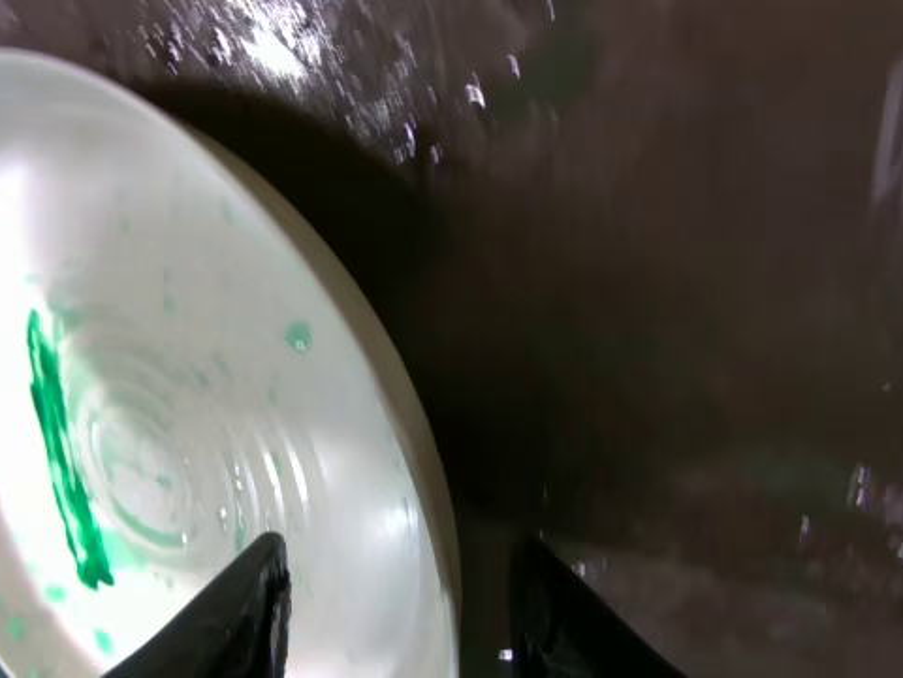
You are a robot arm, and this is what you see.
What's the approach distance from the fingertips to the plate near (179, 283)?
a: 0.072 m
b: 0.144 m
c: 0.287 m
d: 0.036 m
d
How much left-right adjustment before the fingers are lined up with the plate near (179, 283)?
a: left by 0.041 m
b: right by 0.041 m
a
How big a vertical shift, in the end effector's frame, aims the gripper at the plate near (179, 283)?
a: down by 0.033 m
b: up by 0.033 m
b
